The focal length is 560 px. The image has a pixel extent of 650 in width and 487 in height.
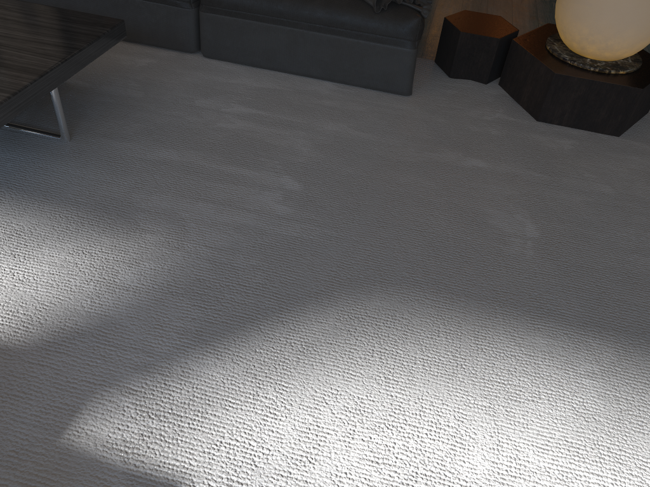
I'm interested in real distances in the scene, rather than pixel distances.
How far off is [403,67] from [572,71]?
2.35ft

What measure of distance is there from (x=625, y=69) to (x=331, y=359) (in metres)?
1.92

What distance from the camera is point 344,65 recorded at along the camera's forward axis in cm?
257

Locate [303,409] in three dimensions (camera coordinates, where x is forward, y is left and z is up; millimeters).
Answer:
(1348, 51, -399)

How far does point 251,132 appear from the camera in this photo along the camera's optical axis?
7.39 feet

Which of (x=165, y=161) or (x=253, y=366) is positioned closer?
(x=253, y=366)

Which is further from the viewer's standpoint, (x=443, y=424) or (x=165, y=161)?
(x=165, y=161)

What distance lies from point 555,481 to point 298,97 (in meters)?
1.83

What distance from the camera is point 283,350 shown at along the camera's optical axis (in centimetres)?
147

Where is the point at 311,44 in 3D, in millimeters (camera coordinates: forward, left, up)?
(2553, 59, 903)

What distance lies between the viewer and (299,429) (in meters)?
1.31

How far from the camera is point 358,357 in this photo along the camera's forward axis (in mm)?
1477

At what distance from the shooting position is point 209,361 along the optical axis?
143cm

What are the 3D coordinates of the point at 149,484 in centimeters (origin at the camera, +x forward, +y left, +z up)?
(119, 37, -51)

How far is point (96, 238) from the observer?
5.68 feet

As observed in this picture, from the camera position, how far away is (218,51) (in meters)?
2.68

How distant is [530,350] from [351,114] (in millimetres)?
1315

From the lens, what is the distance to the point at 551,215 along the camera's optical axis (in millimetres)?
2006

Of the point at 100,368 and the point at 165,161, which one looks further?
the point at 165,161

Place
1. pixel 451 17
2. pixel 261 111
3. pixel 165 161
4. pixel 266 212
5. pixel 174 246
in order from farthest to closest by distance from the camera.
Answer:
pixel 451 17, pixel 261 111, pixel 165 161, pixel 266 212, pixel 174 246

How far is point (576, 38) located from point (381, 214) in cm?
127

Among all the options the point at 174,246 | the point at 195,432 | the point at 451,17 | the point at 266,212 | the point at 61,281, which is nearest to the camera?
the point at 195,432

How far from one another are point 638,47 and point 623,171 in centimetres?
55
